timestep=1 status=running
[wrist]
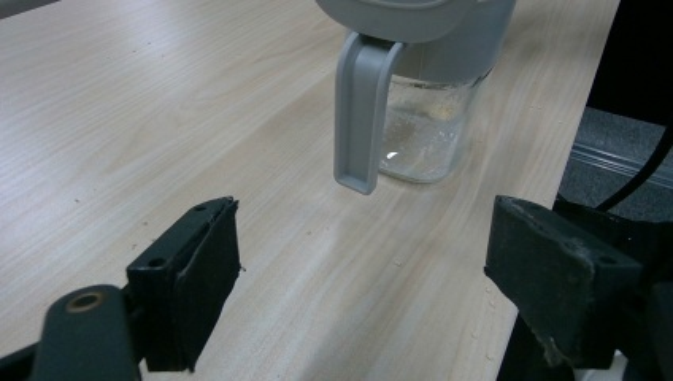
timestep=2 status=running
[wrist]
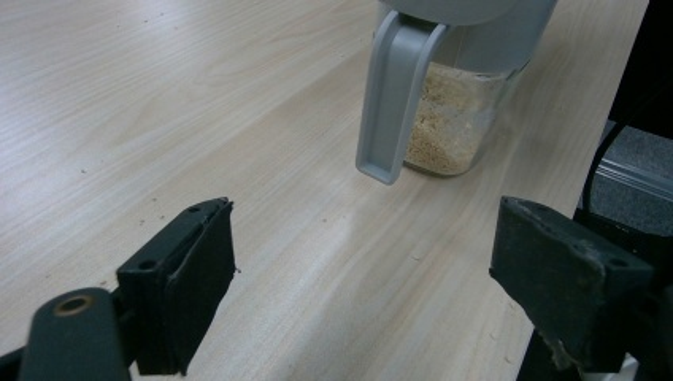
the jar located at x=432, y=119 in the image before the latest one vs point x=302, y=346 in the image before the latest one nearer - Point x=302, y=346 in the image before the latest one.
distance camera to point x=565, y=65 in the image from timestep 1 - 29.7 centimetres.
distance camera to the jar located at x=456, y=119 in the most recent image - 16.9 centimetres.
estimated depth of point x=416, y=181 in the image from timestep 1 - 20.3 centimetres.
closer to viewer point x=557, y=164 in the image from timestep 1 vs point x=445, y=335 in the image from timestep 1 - Point x=445, y=335 in the image from timestep 1.
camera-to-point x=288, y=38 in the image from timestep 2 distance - 30.3 centimetres.
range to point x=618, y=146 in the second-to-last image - 112.9 centimetres.
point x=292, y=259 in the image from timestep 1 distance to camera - 17.4 centimetres.
